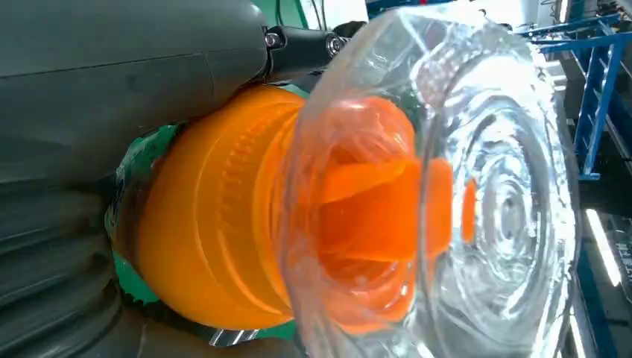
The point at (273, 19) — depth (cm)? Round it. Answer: 64
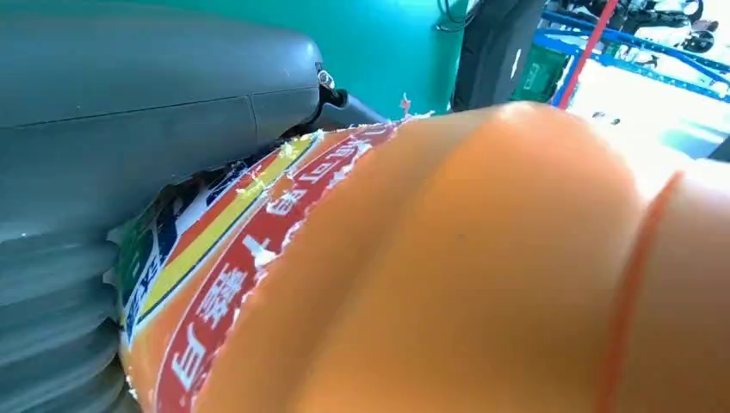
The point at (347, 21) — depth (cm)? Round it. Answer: 43
